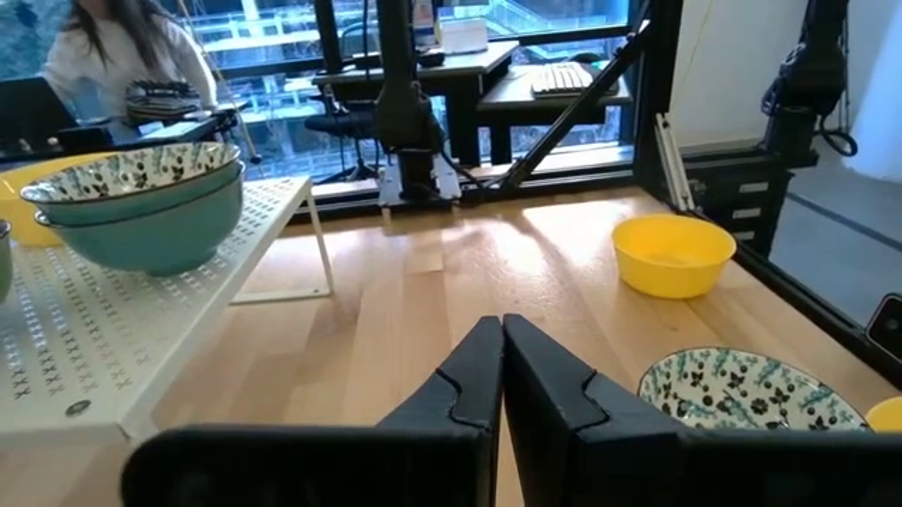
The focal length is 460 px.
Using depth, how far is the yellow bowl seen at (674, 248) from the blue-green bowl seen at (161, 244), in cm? The Euclidean distance from the yellow bowl seen at (674, 248) to the blue-green bowl seen at (161, 244) measures 48.6 cm.
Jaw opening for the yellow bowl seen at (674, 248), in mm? The true width of the yellow bowl seen at (674, 248) is 111 mm.
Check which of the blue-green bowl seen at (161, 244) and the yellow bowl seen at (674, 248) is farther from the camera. When the blue-green bowl seen at (161, 244) and the yellow bowl seen at (674, 248) are compared by camera distance, the farther is the yellow bowl.
